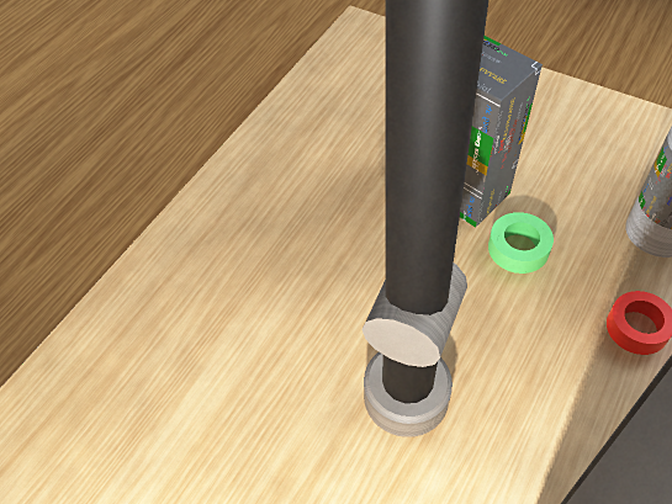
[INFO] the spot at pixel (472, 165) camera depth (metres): 0.619
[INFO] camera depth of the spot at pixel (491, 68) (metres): 0.567
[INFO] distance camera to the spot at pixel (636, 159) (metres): 0.718
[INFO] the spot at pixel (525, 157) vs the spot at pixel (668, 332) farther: spot at pixel (525, 157)
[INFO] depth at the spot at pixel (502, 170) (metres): 0.641
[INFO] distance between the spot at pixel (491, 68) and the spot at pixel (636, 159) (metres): 0.240
